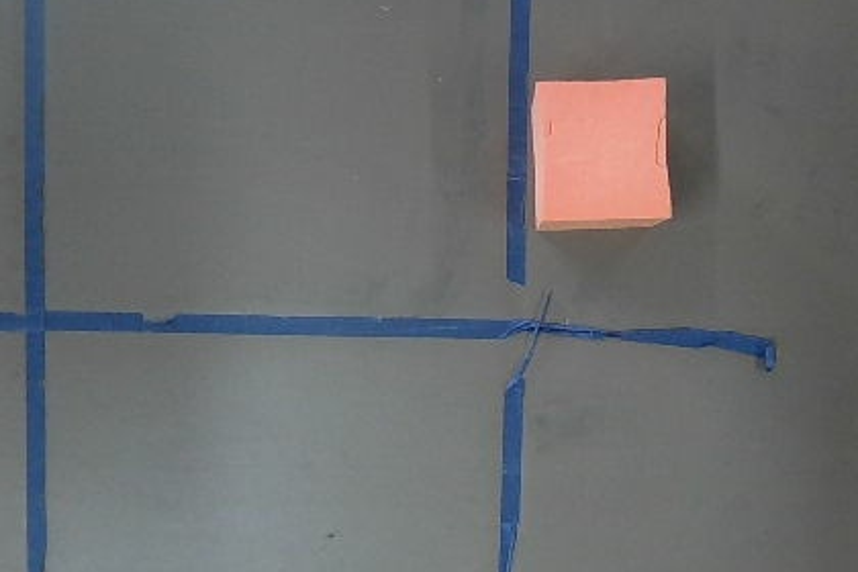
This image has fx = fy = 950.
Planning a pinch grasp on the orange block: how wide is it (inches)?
2.3 inches
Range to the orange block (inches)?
16.8 inches
